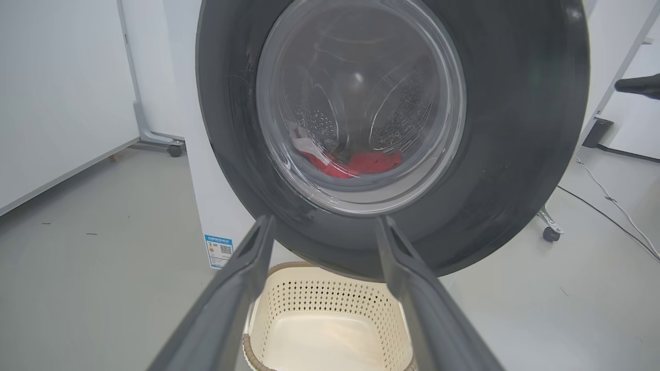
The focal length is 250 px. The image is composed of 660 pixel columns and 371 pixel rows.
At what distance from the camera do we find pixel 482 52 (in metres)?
0.317

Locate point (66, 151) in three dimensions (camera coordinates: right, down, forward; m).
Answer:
(-0.912, -0.163, 0.820)

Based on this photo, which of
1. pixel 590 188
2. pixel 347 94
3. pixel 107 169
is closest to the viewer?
pixel 347 94

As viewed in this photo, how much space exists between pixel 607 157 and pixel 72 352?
3.707 meters

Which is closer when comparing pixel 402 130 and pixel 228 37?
pixel 228 37

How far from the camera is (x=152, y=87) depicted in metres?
1.094

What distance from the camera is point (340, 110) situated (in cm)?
46.5

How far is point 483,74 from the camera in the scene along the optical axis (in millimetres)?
328

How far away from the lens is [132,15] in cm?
93.1

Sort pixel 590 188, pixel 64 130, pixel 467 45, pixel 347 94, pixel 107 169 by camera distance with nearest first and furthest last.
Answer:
1. pixel 467 45
2. pixel 347 94
3. pixel 64 130
4. pixel 107 169
5. pixel 590 188

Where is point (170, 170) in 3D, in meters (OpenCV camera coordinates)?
(-0.702, -0.124, 1.085)

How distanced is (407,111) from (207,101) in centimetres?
32.9

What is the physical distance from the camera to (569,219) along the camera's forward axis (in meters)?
1.183

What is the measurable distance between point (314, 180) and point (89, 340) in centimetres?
55.5

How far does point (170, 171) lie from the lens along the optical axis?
1.078m

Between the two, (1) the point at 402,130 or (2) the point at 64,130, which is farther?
(2) the point at 64,130

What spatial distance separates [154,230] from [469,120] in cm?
87.7

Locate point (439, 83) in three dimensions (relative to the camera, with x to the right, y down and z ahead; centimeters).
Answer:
(16.4, -17.6, 38.2)

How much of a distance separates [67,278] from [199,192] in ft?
1.418

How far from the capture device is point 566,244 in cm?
100.6

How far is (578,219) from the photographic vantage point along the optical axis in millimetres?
1196

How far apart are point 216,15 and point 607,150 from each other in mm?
3797

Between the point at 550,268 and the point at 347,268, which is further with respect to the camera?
the point at 550,268
